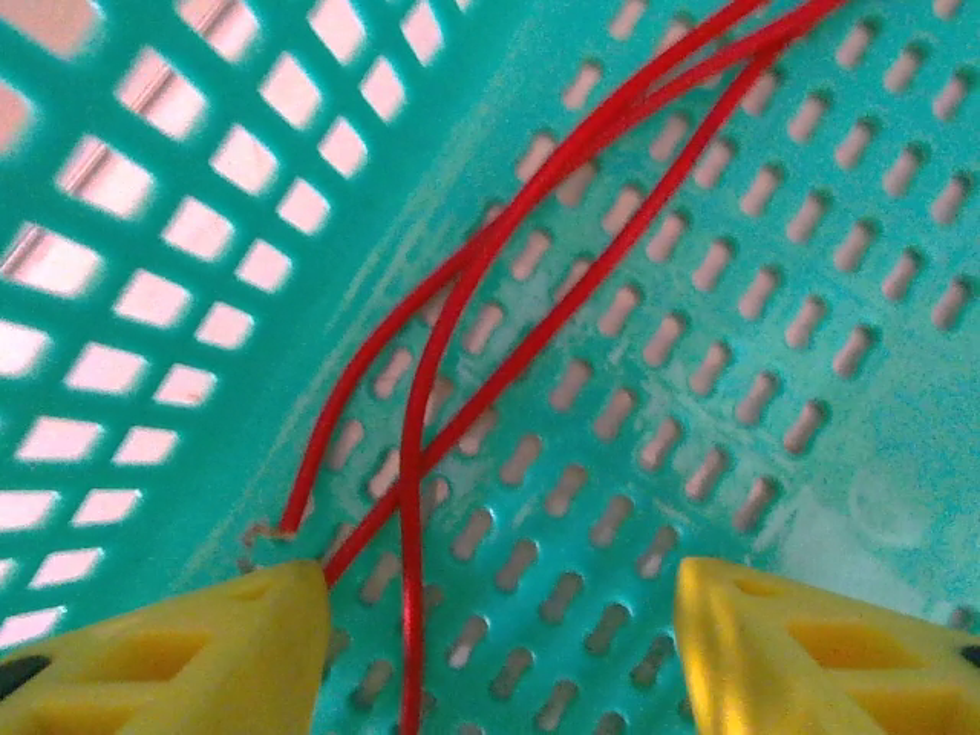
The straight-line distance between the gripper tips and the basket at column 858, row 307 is 7.4 centimetres.
